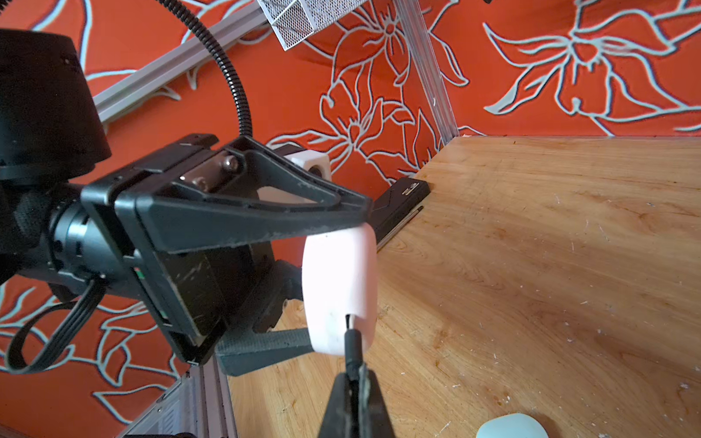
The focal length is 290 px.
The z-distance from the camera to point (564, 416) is 25.7 centimetres.
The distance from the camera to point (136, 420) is 55.1 centimetres.
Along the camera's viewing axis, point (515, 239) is 42.8 centimetres out.
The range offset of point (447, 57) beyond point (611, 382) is 42.6 centimetres.
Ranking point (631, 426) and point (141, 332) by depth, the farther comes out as point (141, 332).
